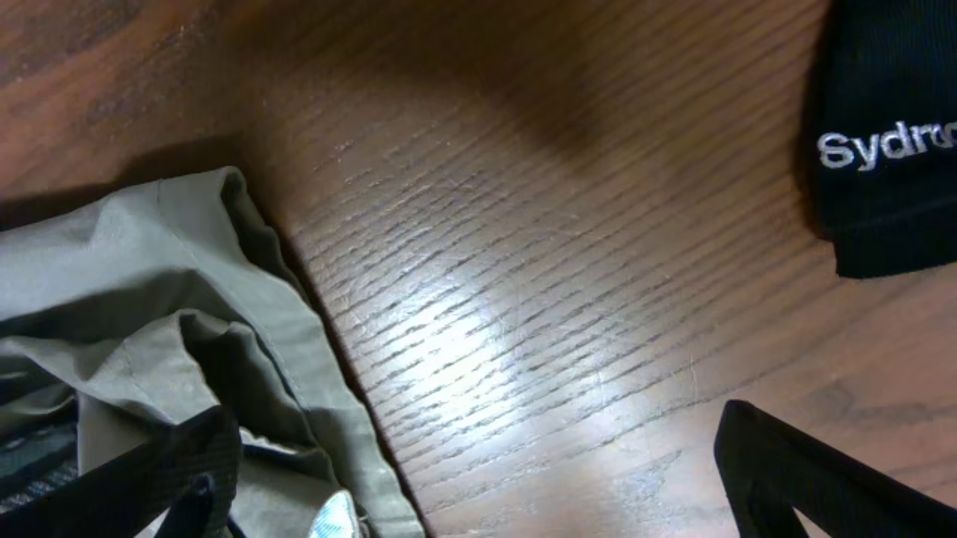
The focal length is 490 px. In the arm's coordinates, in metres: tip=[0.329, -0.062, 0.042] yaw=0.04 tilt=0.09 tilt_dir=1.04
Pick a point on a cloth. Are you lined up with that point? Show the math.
Cloth: pixel (885, 106)
Spot straight below the gripper: (465, 322)
Offset right in the image: about 0.102 m
Offset up in the image: about 0.062 m
Image right, in the arm's axes = (cos(yaw), sin(yaw)) = (cos(0.04), sin(0.04)) = (0.999, 0.040)
Image up, in the arm's axes = (-sin(yaw), cos(yaw)) = (-0.040, 0.999)
Move = offset right * image right + offset up * image up = 0.102 * (0.999, 0.040) + 0.062 * (-0.040, 0.999) = (0.099, 0.066) m
Target = tip + move = (0.329, -0.062) + (0.099, 0.066) = (0.428, 0.004) m
Length of the move = sqrt(0.099^2 + 0.066^2) = 0.119 m
Lined up (within 0.02 m)? 0.119 >= 0.02, so no
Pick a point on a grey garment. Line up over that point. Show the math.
Grey garment: pixel (154, 308)
Spot straight below the gripper: (465, 322)
Offset right in the image: about -0.091 m
Offset up in the image: about 0.005 m
Image right, in the arm's axes = (cos(yaw), sin(yaw)) = (cos(0.04), sin(0.04)) = (0.999, 0.040)
Image up, in the arm's axes = (-sin(yaw), cos(yaw)) = (-0.040, 0.999)
Move = offset right * image right + offset up * image up = -0.091 * (0.999, 0.040) + 0.005 * (-0.040, 0.999) = (-0.091, 0.001) m
Target = tip + move = (0.329, -0.062) + (-0.091, 0.001) = (0.238, -0.061) m
Length of the move = sqrt((-0.091)^2 + 0.001^2) = 0.091 m
Lined up before the move (within 0.02 m)? 0.091 >= 0.02, so no
